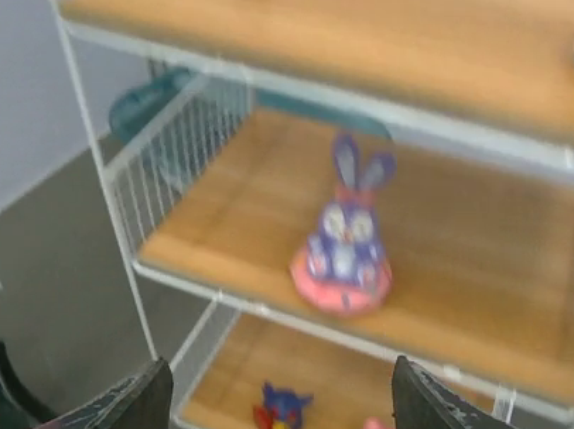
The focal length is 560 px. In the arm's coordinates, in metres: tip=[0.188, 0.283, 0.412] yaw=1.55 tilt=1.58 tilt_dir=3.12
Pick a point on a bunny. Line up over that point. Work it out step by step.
Bunny: at (344, 244)
Going straight down, the gripper lands: below the image
Offset right in the image: about 0.036 m
Offset up in the image: about 0.160 m
Image right, in the arm's axes = (cos(yaw), sin(yaw)) = (cos(1.55), sin(1.55)) = (0.021, 1.000)
Image up, in the arm's axes = (-sin(yaw), cos(yaw)) = (-1.000, 0.021)
Move = offset right * image right + offset up * image up = 0.036 * (0.021, 1.000) + 0.160 * (-1.000, 0.021) = (-0.159, 0.039) m
New position = tip + move = (0.188, 0.283) + (-0.159, 0.039) = (0.029, 0.322) m
Length of the move = sqrt((-0.159)^2 + 0.039^2) = 0.164 m
Lined up to begin with (within 0.02 m)? 0.164 >= 0.02, so no
